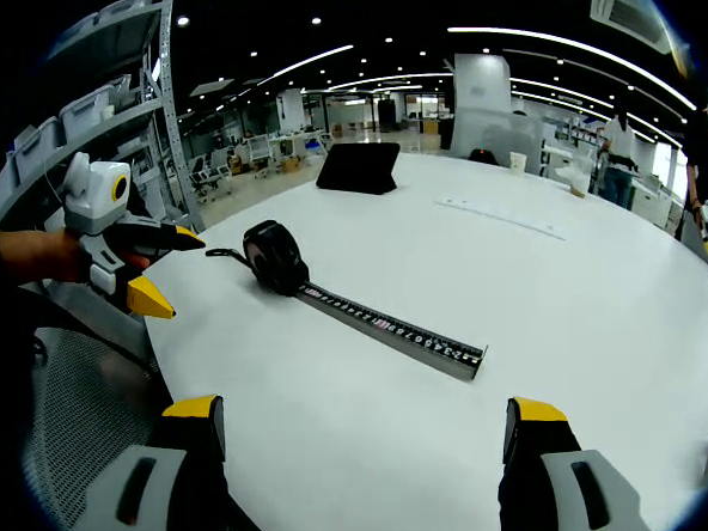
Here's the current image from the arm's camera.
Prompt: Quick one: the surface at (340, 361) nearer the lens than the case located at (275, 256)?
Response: Yes.

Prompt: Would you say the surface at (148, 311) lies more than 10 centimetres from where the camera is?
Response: Yes.

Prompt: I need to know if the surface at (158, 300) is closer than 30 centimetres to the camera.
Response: Yes.

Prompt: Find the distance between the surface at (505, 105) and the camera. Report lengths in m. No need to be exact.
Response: Approximately 3.23 metres.

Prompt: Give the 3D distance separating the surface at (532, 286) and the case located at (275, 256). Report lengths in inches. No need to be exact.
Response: Approximately 13 inches.

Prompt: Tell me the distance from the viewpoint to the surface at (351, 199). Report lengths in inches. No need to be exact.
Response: Approximately 23 inches.

